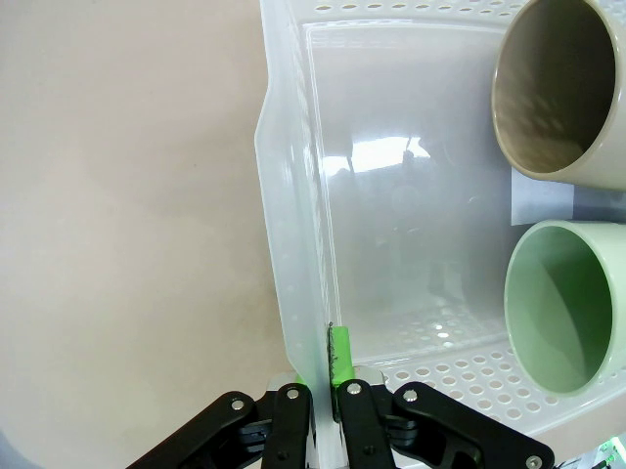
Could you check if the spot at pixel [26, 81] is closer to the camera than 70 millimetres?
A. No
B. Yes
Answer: A
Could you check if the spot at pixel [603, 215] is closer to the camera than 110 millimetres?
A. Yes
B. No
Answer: B
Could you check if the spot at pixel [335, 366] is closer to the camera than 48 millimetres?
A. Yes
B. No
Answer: B
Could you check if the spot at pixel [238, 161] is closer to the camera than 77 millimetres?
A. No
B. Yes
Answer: A
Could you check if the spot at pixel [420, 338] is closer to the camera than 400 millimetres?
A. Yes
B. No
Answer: A
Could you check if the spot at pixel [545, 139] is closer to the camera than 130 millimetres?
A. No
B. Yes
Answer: A
